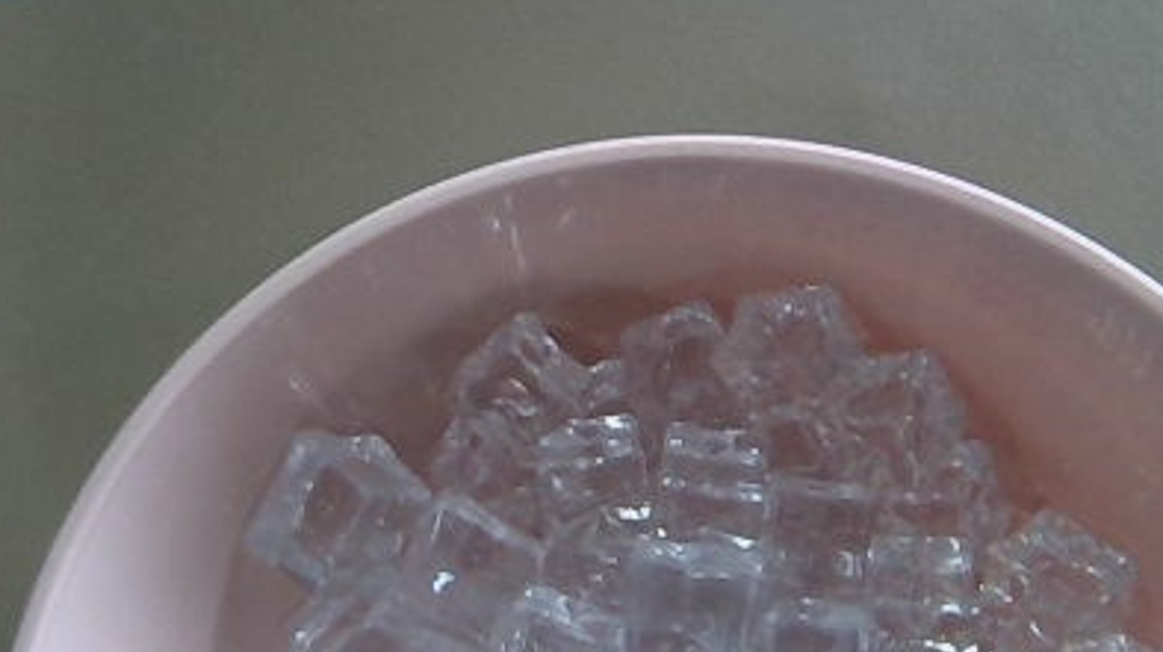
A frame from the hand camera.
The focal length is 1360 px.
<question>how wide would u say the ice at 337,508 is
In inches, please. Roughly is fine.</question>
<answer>1</answer>
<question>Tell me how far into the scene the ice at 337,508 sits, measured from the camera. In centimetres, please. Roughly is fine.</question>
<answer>25</answer>
